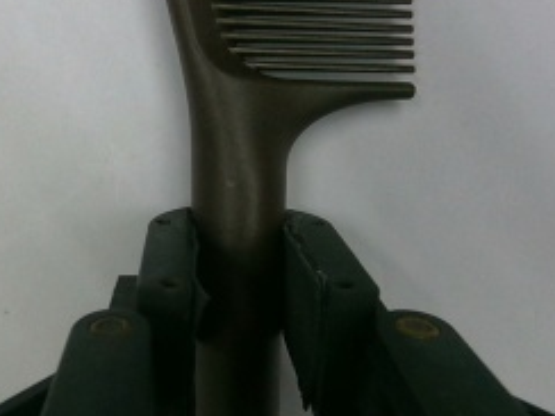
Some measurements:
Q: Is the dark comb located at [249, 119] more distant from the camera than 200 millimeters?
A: No.
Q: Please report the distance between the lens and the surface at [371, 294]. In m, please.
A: Approximately 0.071 meters.
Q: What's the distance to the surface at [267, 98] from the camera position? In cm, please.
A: Approximately 8.1 centimeters.
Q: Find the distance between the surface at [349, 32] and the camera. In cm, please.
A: Approximately 8.5 centimeters.
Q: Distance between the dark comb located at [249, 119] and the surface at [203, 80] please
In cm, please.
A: Approximately 1.0 centimeters.
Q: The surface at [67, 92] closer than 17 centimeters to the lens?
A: Yes.
